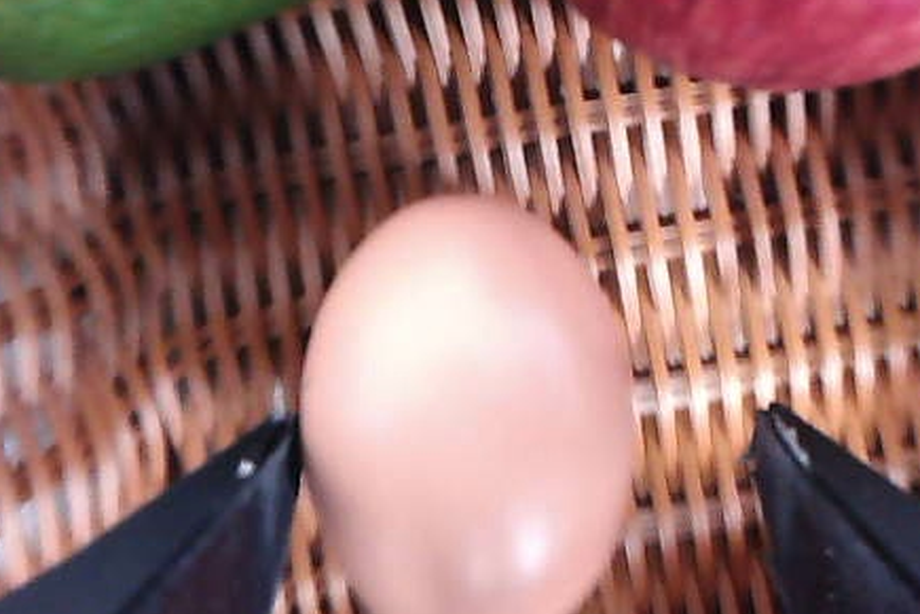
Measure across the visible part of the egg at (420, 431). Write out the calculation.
True span ≈ 4.1 cm
Edges: (302, 440), (633, 416)
Apparent span = √((633 − 302)² + (440 − 416)²) = 332 px
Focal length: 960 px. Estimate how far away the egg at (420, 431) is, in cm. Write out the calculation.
Distance from the camera = focal length × true span / apparent span = 960 × 4.1 / 332 = 11.9 cm
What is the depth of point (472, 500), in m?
0.108
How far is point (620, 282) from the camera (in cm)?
14.6
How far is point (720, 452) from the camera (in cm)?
15.1
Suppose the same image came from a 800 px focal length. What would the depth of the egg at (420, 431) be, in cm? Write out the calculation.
Distance from the camera = focal length × true span / apparent span = 800 × 4.1 / 332 = 9.9 cm
